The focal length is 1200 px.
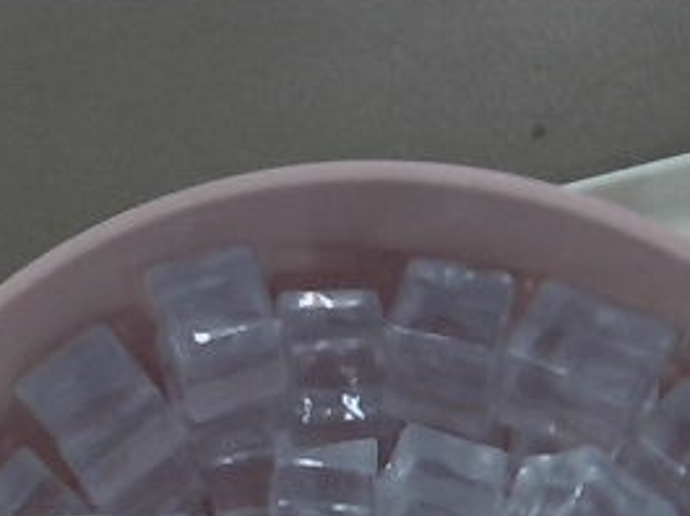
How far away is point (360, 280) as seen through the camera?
22.3 centimetres

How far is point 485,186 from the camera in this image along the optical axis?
0.195 metres

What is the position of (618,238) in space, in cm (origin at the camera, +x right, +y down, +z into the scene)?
(4.2, -0.3, 19.3)

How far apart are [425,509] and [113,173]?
0.134 m

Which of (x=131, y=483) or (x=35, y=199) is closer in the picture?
(x=131, y=483)

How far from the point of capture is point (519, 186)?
0.635 feet

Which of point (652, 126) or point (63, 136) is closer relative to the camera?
point (652, 126)

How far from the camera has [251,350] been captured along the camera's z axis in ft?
0.711

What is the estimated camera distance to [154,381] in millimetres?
224

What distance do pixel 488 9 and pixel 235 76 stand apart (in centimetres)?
6.5

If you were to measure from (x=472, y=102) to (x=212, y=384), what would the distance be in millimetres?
117

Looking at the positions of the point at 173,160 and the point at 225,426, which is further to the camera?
the point at 173,160

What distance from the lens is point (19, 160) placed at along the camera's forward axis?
315 millimetres

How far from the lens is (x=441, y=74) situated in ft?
1.001

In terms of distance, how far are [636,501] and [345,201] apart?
7.2 cm

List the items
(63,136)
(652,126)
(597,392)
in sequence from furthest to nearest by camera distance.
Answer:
1. (63,136)
2. (652,126)
3. (597,392)

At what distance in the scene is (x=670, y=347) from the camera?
21.1cm

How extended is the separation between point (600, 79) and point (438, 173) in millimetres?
116

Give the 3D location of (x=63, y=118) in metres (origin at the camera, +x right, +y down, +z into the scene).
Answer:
(-0.075, -0.037, 0.316)

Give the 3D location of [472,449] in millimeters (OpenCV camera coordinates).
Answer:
(23, 35, 224)

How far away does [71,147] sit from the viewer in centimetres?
31.4

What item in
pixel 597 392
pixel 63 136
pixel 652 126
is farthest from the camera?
pixel 63 136

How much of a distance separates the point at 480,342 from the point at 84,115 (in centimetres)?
14.4
